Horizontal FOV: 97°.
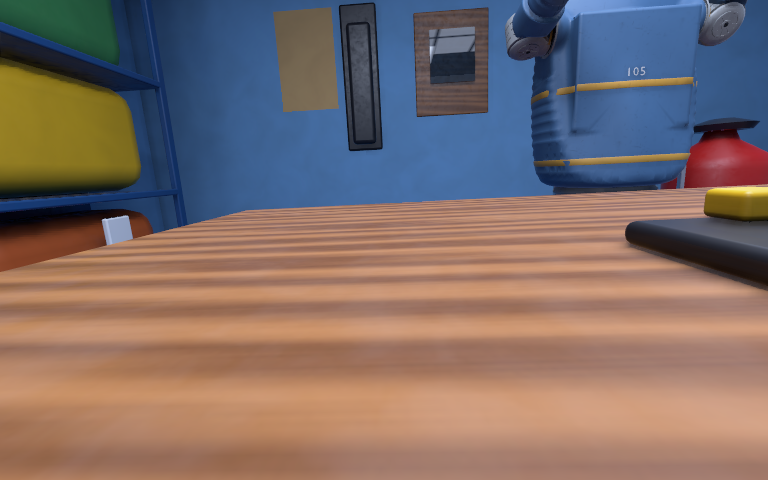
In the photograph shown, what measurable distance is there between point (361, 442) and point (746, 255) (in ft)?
0.744

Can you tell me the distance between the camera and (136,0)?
284.3 cm

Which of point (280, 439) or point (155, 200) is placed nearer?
point (280, 439)

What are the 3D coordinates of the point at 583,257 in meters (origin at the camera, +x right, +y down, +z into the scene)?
(0.147, 0.013, 0.254)

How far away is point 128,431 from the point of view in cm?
9.9

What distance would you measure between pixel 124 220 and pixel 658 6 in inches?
93.51

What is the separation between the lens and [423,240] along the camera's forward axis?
348 mm

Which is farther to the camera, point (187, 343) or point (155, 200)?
point (155, 200)

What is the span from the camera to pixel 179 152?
3069 millimetres

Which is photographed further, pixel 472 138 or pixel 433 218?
pixel 472 138

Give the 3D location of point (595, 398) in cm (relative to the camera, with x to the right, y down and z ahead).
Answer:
(6.3, 4.7, 10.2)

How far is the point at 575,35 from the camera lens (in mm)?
1043

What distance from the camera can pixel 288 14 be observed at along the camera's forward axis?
2.816 meters

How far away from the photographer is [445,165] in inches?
117.92

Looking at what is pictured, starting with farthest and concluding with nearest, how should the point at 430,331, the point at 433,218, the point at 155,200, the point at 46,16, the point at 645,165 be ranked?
the point at 155,200 → the point at 46,16 → the point at 645,165 → the point at 433,218 → the point at 430,331

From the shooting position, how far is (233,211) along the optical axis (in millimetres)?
3152

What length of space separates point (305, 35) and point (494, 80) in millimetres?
1604

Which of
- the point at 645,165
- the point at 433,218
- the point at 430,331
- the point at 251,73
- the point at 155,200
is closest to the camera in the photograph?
the point at 430,331

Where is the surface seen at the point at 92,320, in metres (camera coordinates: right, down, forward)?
(-0.156, 0.043, 0.184)

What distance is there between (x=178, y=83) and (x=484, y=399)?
3645mm

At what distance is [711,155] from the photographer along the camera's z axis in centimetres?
169.6

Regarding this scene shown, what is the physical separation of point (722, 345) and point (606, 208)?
44.3cm

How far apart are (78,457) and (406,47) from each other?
10.498ft
